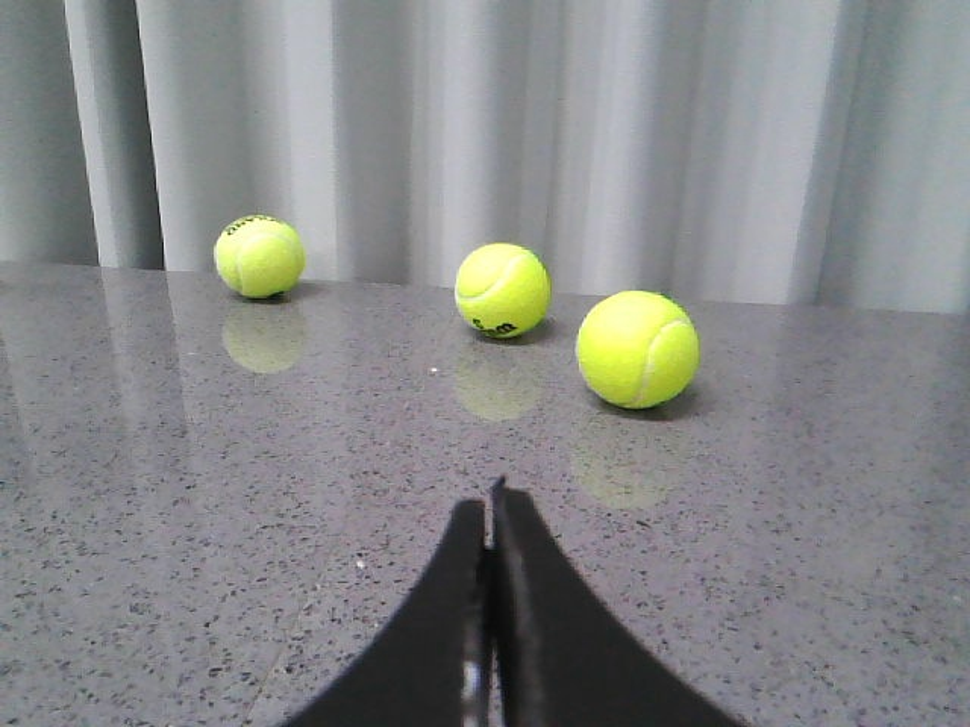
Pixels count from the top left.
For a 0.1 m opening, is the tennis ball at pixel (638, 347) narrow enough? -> yep
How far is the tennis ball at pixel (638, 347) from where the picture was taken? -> 39.5 cm, roughly.
